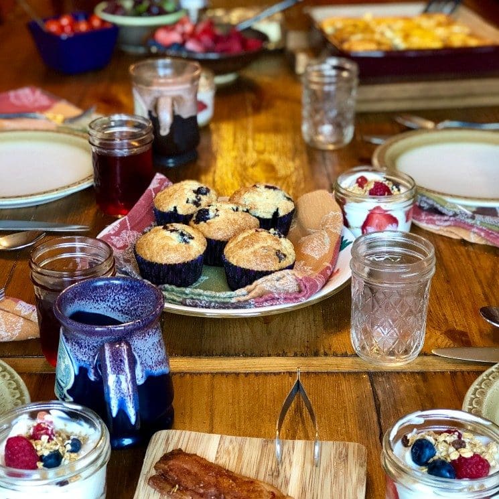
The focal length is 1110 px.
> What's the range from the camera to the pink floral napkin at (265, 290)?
1.037m.
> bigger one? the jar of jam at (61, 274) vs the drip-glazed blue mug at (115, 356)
The bigger one is the drip-glazed blue mug.
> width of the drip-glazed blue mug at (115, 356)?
0.088m
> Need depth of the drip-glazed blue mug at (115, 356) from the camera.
It's roughly 0.843m from the lens.
